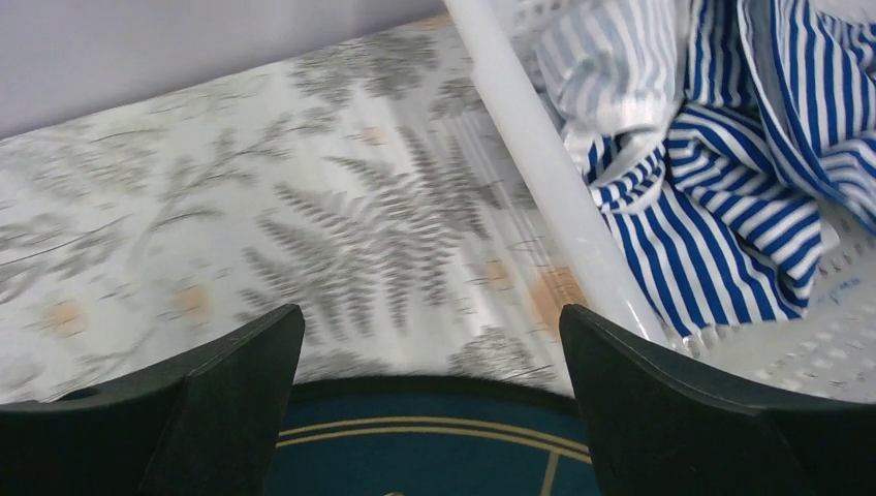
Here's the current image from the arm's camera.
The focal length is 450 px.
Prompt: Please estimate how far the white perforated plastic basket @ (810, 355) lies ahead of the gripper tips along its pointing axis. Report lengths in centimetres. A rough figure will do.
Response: The white perforated plastic basket @ (810, 355) lies ahead of the gripper tips, along the gripper axis, by 4 cm.

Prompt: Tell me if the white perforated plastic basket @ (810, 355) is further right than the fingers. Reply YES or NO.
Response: YES

